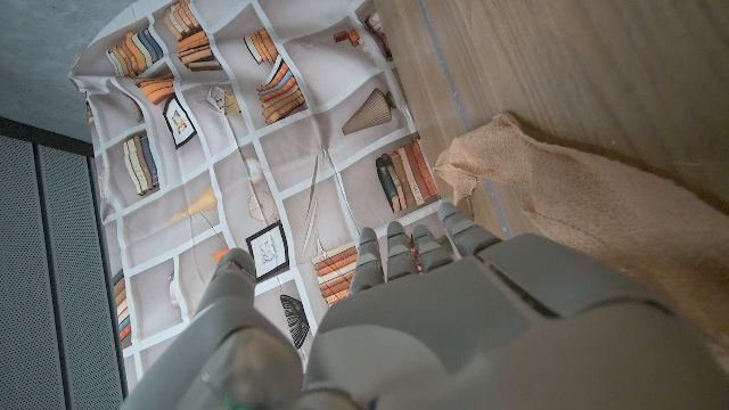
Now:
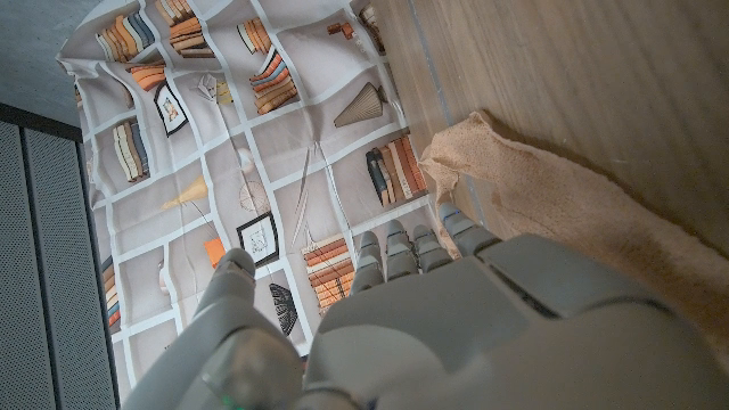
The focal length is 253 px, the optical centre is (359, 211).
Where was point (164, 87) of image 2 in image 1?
[173, 100]
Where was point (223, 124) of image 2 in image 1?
[231, 135]
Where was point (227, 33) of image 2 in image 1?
[234, 45]
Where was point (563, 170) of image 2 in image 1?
[613, 174]
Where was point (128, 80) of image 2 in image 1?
[137, 94]
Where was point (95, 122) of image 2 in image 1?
[105, 137]
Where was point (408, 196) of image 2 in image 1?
[419, 202]
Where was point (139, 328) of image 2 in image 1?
[150, 342]
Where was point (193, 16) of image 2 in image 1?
[200, 30]
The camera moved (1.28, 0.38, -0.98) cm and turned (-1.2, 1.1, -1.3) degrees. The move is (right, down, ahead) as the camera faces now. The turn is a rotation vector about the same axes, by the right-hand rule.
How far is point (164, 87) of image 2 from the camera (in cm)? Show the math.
In image 1: (173, 100)
Lens distortion: small, but non-square pixels can throw off triangulation
Depth by eye ≈ 66.1 cm
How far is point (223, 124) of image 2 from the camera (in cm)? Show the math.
In image 1: (231, 135)
Lens distortion: small, but non-square pixels can throw off triangulation
Depth by eye ≈ 61.8 cm
